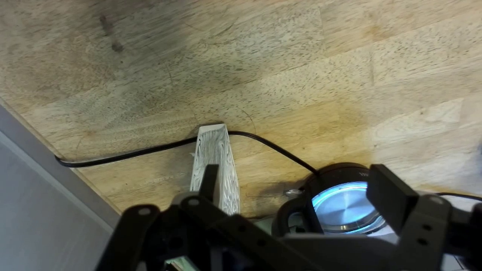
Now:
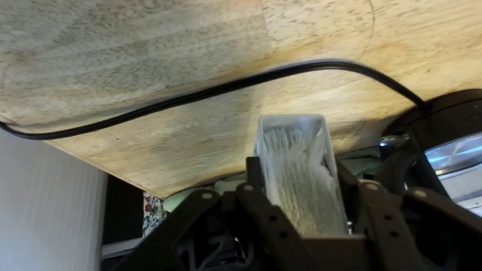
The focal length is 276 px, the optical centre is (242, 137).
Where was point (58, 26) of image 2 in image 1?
[108, 120]
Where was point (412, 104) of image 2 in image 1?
[309, 171]
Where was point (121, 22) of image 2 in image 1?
[133, 119]
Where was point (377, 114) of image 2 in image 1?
[289, 178]
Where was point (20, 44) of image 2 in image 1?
[90, 128]
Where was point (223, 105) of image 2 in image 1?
[186, 164]
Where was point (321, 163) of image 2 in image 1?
moved
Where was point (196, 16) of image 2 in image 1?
[165, 117]
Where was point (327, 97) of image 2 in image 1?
[248, 162]
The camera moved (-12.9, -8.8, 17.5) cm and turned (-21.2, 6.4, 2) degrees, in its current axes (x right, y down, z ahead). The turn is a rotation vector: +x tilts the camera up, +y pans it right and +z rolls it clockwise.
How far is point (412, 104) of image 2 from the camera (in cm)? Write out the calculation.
Match in image 1: (309, 171)
Lens distortion: small
Without the rotation = (309, 171) rotated by (21.2, -6.4, -2) degrees = (277, 66)
Shift in x = 277 − 412 = -135 px
Pixels from centre = 277 − 242 = 35 px
Depth = (focal length × move right − pixels from centre × move ahead) / shift = (276 × (-12.9) − 35 × 17.5) / (-135) = (-3560.4 − 612.5) / (-135) = -4172.9 / (-135) = 30.9 cm
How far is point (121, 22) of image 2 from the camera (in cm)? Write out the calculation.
Match in image 1: (133, 119)
Lens distortion: small
Without the rotation = (133, 119) rotated by (21.2, -6.4, -2) degrees = (79, 10)
Shift in x = 79 − 121 = -42 px
Pixels from centre = 79 − 242 = -163 px
Depth = (focal length × move right − pixels from centre × move ahead) / shift = (276 × (-12.9) − (-163) × 17.5) / (-42) = (-3560.4 − (-2852.5)) / (-42) = -707.9 / (-42) = 16.9 cm
